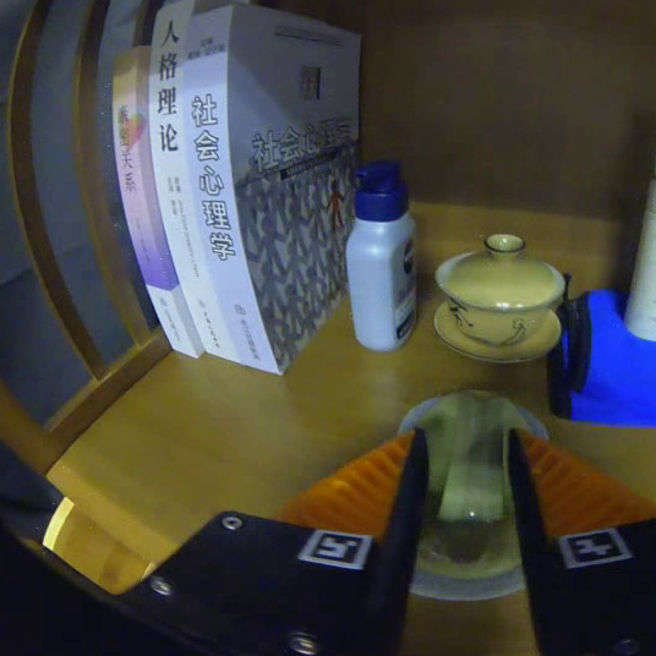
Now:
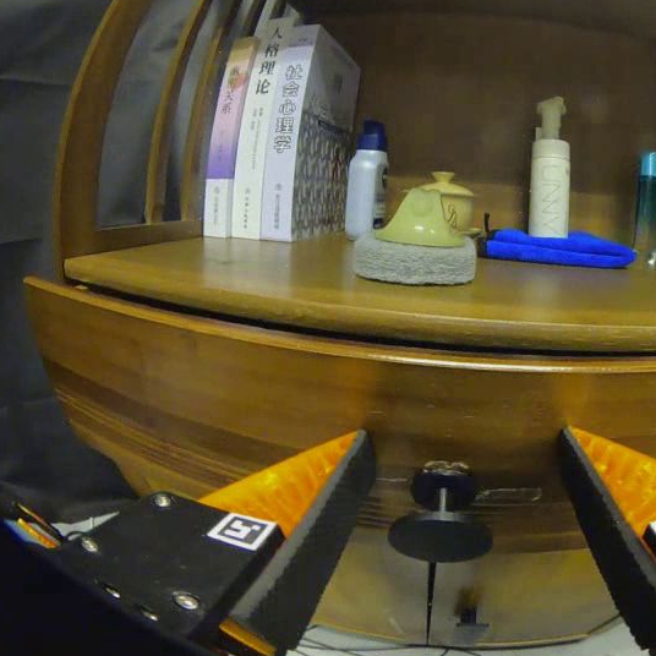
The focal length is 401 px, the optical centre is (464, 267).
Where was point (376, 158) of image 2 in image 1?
[389, 236]
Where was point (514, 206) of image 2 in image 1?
[608, 249]
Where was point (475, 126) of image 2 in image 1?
[554, 126]
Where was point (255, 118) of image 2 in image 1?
[173, 194]
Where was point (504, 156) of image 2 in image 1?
[599, 170]
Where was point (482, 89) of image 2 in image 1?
[565, 63]
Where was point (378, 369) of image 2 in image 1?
out of view
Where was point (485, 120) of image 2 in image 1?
[570, 116]
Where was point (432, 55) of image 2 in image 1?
[476, 3]
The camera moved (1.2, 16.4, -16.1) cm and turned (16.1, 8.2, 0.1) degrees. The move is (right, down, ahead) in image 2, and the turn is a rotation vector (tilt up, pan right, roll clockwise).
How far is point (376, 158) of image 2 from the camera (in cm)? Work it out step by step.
In image 1: (389, 236)
Lens distortion: too large to triangulate
Estimated depth: about 37.3 cm
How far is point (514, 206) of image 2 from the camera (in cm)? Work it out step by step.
In image 1: (608, 249)
Lens distortion: too large to triangulate
Estimated depth: about 49.5 cm
